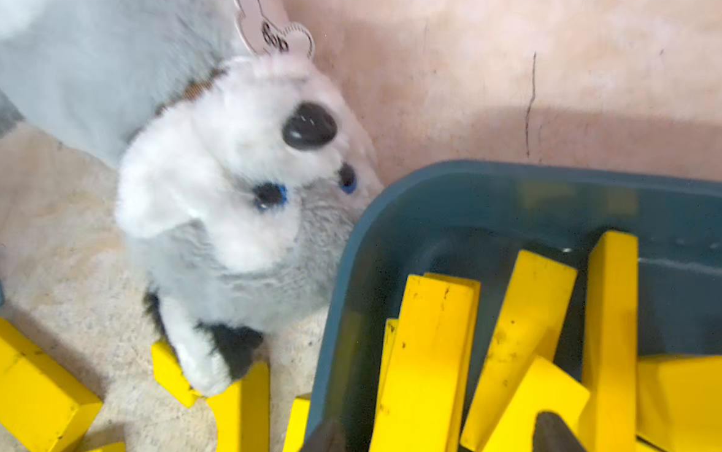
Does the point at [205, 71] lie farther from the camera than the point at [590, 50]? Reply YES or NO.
NO

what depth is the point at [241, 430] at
0.207 metres

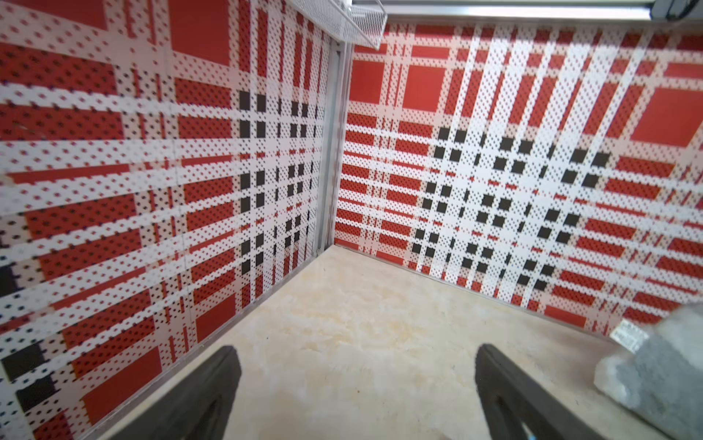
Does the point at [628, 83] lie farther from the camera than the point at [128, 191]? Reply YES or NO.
YES

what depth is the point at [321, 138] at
0.524 metres

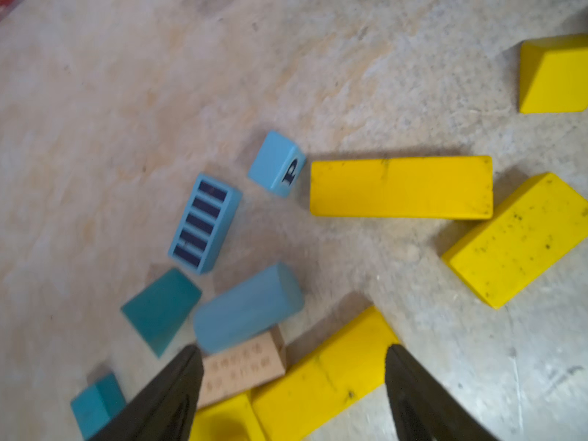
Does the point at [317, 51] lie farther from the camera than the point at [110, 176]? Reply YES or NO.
NO

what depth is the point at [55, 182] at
0.216 metres

